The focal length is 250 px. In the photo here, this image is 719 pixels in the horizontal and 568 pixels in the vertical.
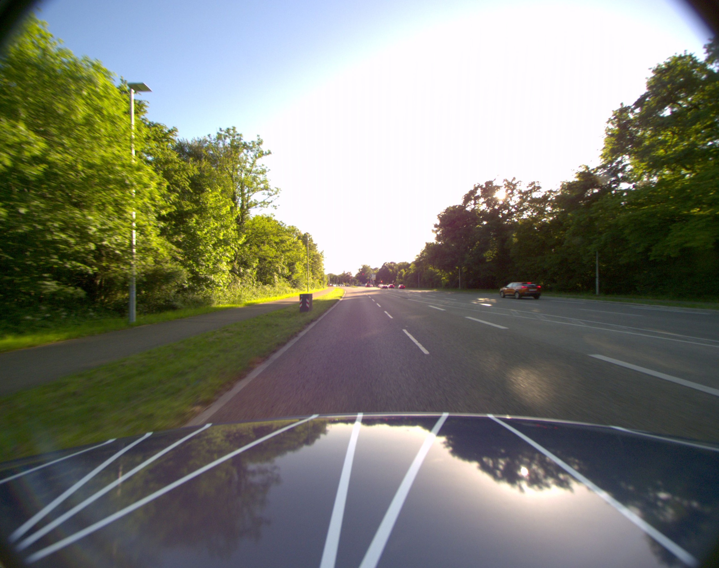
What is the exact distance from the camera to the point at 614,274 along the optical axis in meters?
23.8

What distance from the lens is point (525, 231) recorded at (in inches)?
1349

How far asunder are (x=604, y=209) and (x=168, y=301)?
108 ft

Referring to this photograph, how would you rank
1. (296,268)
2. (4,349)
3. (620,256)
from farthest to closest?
(296,268), (620,256), (4,349)

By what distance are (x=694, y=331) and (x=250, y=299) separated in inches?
914

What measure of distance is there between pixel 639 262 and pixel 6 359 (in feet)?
114

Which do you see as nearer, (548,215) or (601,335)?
(601,335)

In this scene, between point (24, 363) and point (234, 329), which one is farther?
point (234, 329)

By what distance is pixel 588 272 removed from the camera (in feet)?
87.1

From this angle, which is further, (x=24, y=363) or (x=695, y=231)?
(x=695, y=231)

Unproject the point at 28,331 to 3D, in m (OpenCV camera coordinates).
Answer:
(-9.14, 1.21, 6.95)

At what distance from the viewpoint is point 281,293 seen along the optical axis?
95.0 ft

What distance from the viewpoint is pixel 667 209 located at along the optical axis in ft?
50.6

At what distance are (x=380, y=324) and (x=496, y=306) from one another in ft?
32.8

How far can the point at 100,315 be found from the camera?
9.49 metres

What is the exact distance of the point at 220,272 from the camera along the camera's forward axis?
18.0 meters

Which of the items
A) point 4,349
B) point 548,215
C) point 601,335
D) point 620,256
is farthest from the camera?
point 548,215

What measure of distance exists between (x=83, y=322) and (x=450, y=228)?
44205 millimetres

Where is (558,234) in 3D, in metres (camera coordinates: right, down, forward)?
(22.68, -6.01, 28.92)

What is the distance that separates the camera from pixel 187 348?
679cm

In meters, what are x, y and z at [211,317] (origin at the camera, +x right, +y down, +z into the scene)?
(-7.36, 1.51, 12.45)

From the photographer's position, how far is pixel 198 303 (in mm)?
14316

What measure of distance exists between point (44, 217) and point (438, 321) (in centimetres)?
1271
